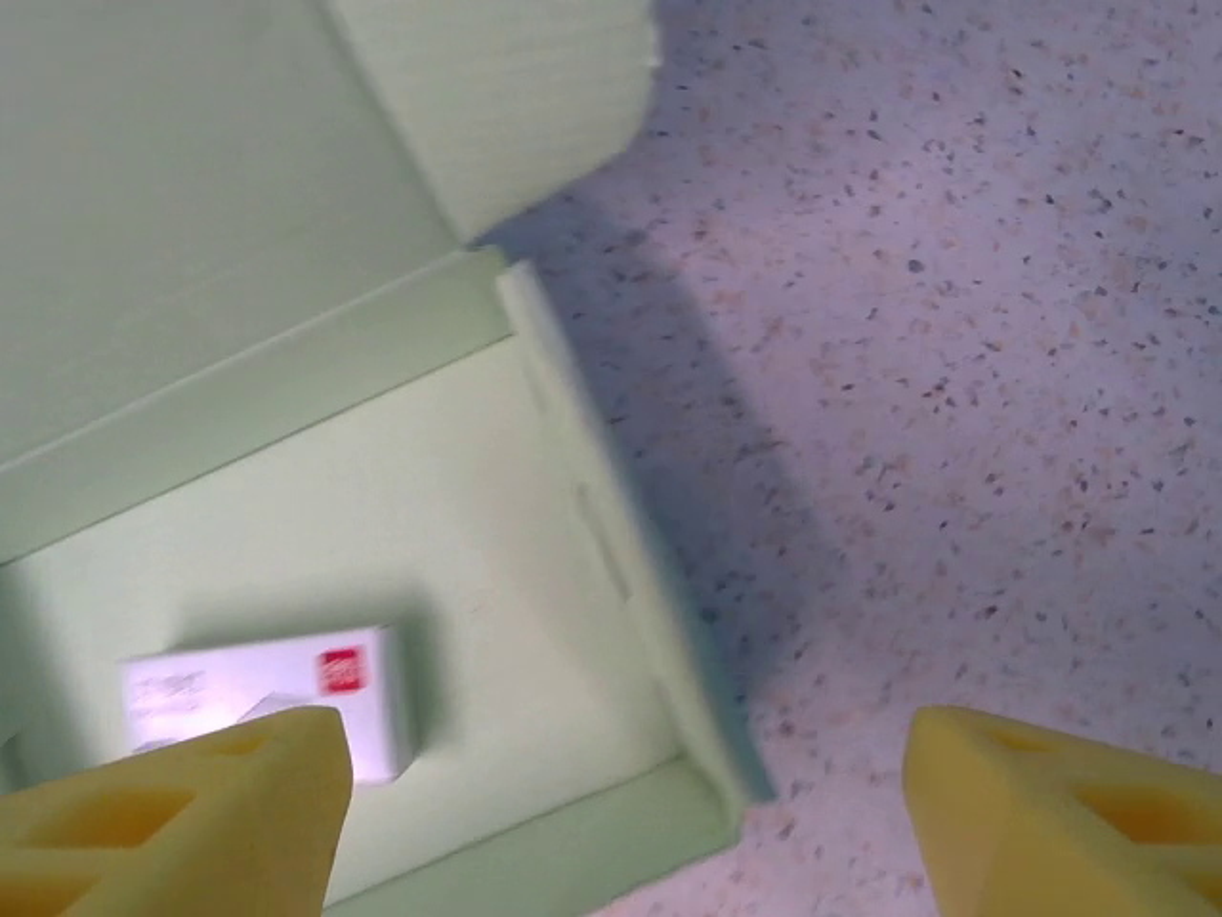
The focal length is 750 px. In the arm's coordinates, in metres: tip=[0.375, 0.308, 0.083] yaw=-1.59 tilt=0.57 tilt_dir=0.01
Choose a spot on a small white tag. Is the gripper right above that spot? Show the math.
Small white tag: pixel (287, 692)
Spot straight below the gripper: (629, 663)
Offset right in the picture ≈ -0.068 m
Offset up in the picture ≈ -0.003 m
Picture right, in the arm's axes = (cos(yaw), sin(yaw)) = (cos(-1.59), sin(-1.59)) = (-0.019, -1.000)
Picture up, in the arm's axes = (-sin(yaw), cos(yaw)) = (1.000, -0.019)
Move = offset right × picture right + offset up × picture up = -0.068 × (-0.019, -1.000) + (-0.003) × (1.000, -0.019) = (-0.002, 0.068) m
Goal = tip + move = (0.375, 0.308) + (-0.002, 0.068) = (0.373, 0.376) m
Length of the move = √((-0.002)² + 0.068²) = 0.068 m
Lined up (within 0.02 m)? 0.068 ≥ 0.02, so no
